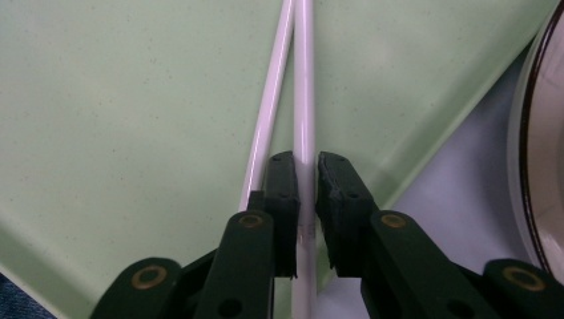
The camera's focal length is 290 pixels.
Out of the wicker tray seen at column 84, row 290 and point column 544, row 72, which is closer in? Not visible
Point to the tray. column 133, row 100
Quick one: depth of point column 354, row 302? 4.7 inches
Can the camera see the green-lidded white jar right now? No
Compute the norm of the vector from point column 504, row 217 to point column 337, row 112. 3.1 inches
